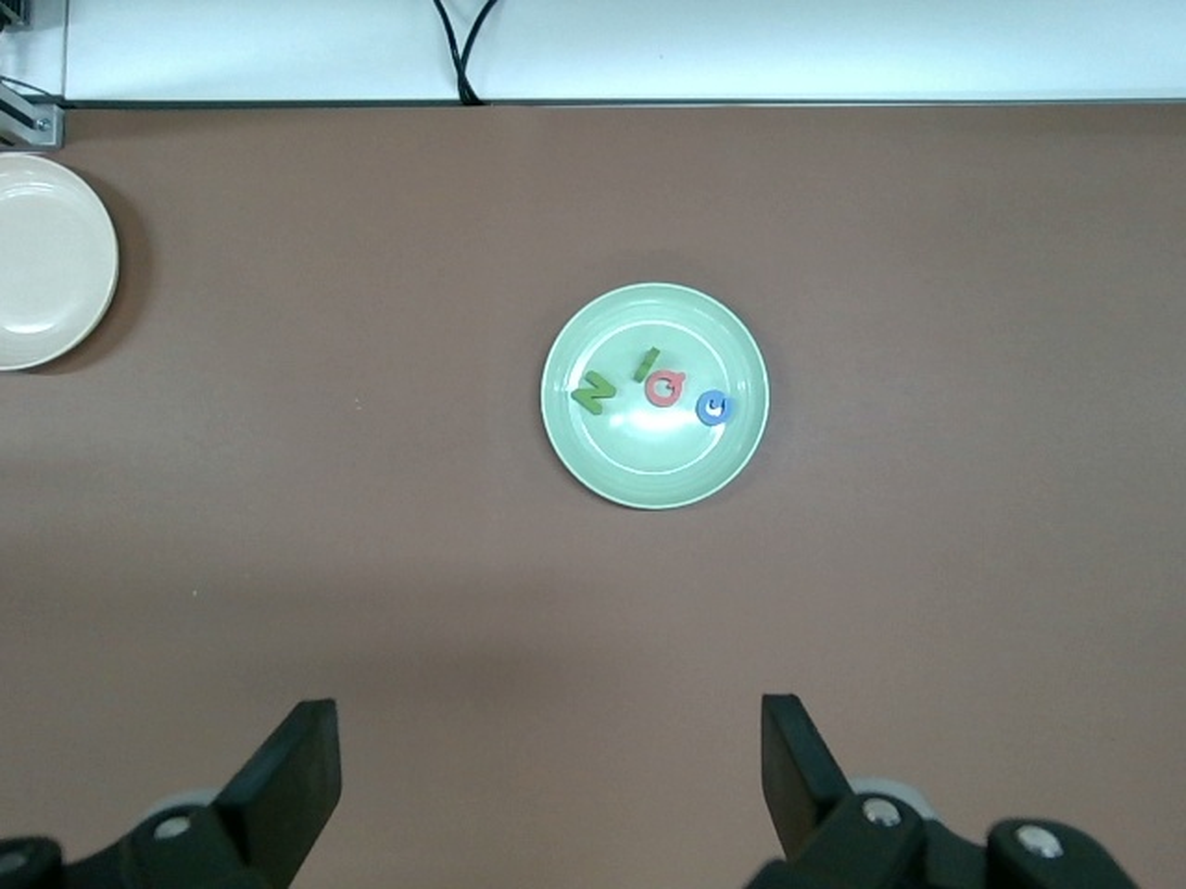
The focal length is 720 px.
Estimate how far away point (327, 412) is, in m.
0.655
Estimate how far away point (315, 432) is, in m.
0.654
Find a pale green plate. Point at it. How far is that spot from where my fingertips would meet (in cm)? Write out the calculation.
Where the fingertips would meet: pixel (550, 708), depth: about 16.4 cm
Pale green plate: pixel (649, 454), depth: about 64.0 cm
Ahead = object depth - fingertip depth = 64.0 - 16.4 = 47.6 cm
Right of the fingertips: about 5.7 cm
Down from the fingertips: about -5.3 cm
Straight-line distance = sqrt(ahead^2 + right^2 + down^2) = sqrt(47.6^2 + 5.7^2 + (-5.3)^2) = 48.2 cm
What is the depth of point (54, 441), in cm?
65.9
